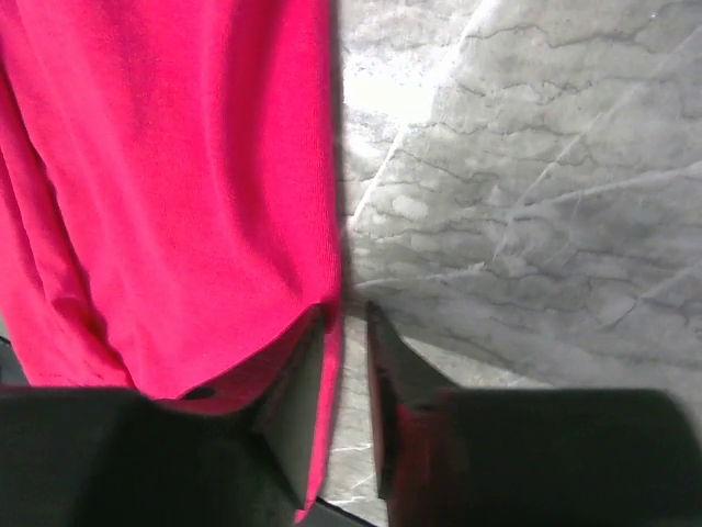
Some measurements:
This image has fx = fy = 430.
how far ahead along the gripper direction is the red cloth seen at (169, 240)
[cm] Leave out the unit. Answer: 2.3
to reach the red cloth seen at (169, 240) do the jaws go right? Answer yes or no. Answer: no
